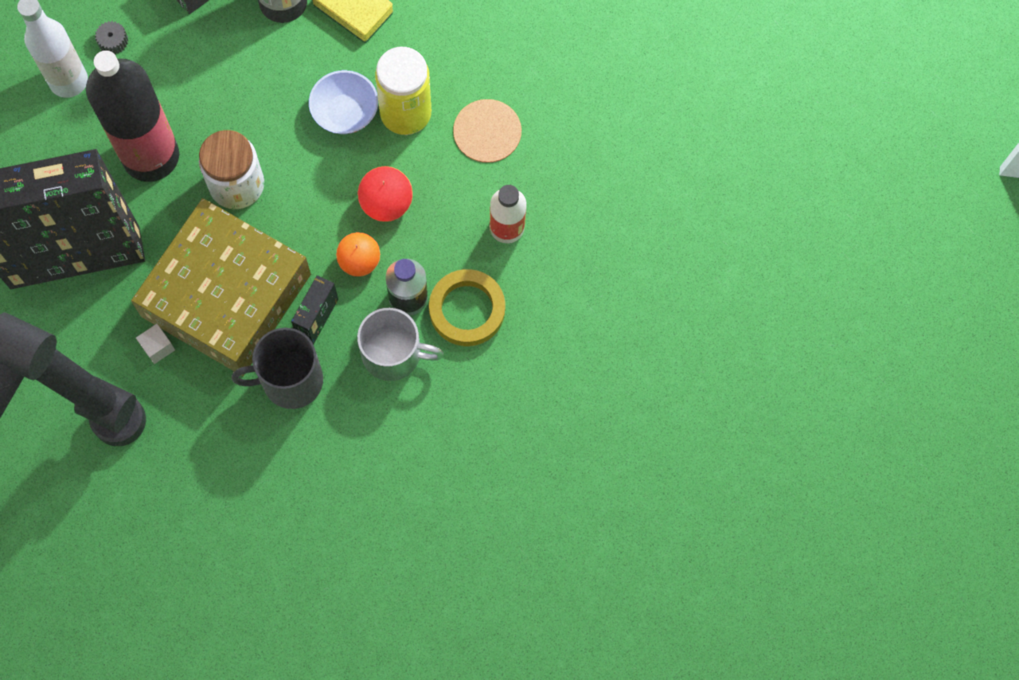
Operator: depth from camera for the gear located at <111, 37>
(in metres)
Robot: 2.47m
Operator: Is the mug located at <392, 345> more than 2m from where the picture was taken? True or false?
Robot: True
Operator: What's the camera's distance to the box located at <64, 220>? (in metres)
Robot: 2.19m
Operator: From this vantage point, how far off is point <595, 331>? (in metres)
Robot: 2.37m
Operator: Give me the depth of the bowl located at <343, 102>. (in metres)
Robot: 2.47m
